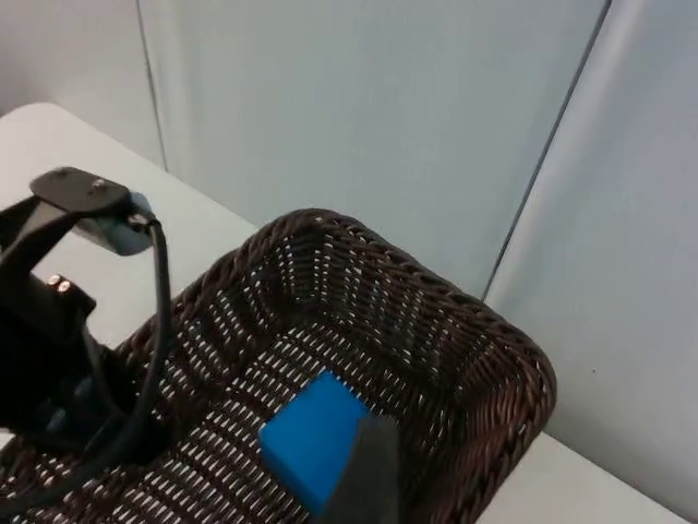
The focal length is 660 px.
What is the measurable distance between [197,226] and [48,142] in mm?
239

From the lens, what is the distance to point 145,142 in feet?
2.614

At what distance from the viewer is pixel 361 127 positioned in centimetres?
54.6

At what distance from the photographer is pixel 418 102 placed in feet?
1.611

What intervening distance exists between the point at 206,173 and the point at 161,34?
16.6 cm

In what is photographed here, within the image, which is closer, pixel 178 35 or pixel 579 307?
pixel 579 307

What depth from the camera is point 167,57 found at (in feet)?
2.142

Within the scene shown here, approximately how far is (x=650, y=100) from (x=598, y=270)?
145 mm

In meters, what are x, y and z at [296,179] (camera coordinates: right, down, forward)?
(-0.051, -0.100, 0.655)

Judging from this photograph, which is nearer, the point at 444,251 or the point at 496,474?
the point at 496,474

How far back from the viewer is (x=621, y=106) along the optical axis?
398 mm

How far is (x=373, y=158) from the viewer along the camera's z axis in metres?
0.564

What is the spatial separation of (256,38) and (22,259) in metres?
0.328

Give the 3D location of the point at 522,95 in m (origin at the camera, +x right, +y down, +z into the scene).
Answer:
(0.114, -0.120, 0.434)

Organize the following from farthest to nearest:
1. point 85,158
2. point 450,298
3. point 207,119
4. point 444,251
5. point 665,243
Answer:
1. point 85,158
2. point 207,119
3. point 444,251
4. point 450,298
5. point 665,243

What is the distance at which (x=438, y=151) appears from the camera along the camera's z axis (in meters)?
0.511

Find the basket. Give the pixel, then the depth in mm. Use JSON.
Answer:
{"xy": [479, 360], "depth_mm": 492}

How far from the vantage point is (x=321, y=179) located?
2.066 feet
